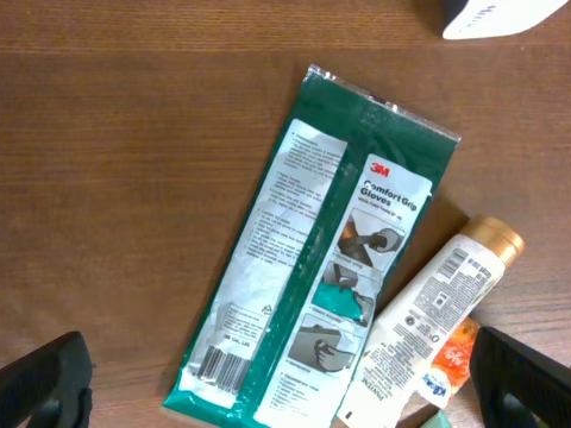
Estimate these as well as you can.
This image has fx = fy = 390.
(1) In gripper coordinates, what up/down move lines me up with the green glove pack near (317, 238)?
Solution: 0.08 m down
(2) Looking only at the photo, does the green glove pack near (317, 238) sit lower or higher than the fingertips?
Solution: higher
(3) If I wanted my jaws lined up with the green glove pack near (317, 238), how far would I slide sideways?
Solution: 0.03 m right
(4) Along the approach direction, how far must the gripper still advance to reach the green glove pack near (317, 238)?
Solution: 0.20 m
